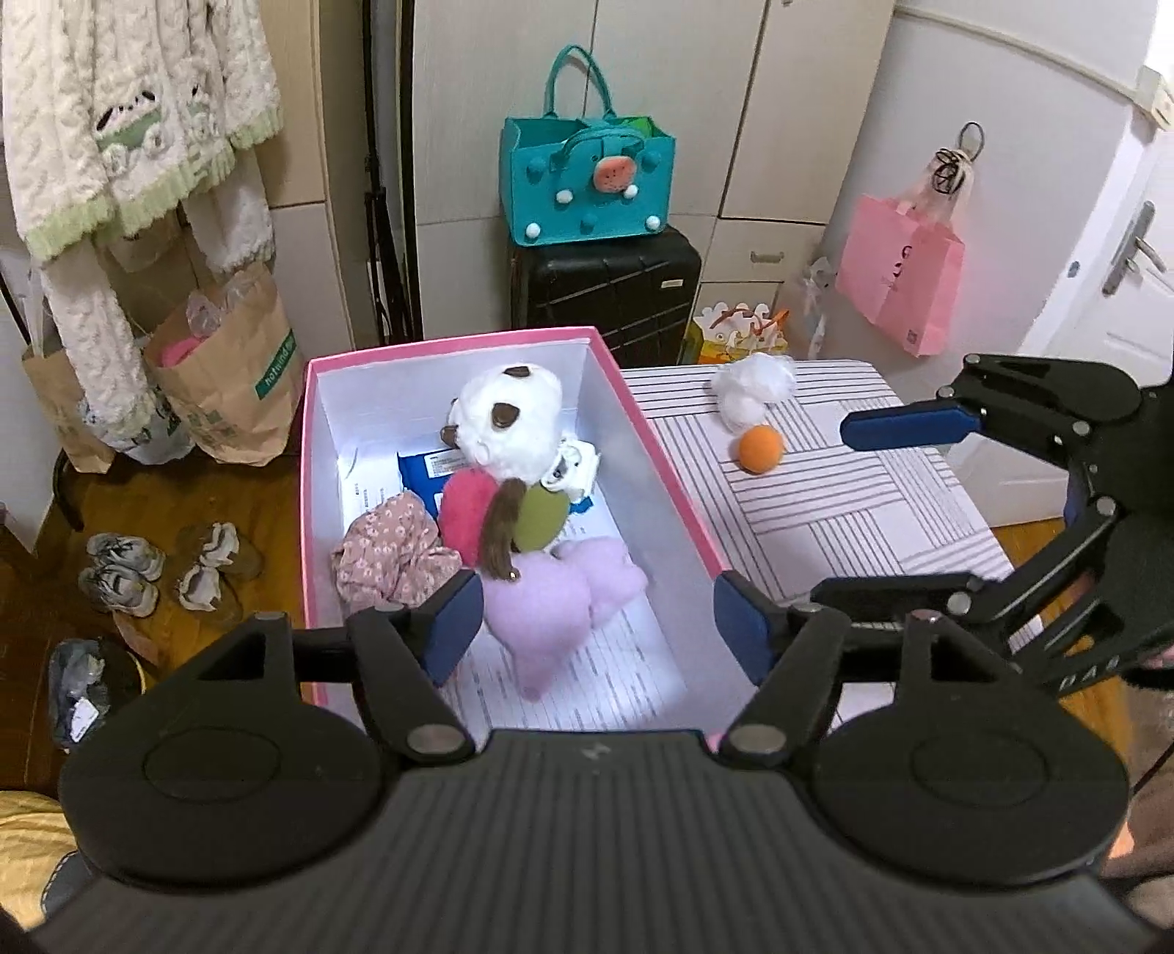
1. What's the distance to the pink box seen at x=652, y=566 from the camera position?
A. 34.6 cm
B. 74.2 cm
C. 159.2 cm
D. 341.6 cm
A
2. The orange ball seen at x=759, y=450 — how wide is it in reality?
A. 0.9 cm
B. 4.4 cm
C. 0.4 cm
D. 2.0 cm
B
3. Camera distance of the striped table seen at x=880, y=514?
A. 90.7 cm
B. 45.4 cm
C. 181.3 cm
B
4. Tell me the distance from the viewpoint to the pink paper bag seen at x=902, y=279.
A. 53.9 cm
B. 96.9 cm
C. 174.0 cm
B
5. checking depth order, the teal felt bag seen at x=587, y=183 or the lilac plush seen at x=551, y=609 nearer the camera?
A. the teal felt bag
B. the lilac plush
B
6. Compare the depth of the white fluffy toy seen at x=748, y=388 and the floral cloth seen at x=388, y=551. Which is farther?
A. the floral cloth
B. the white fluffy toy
B
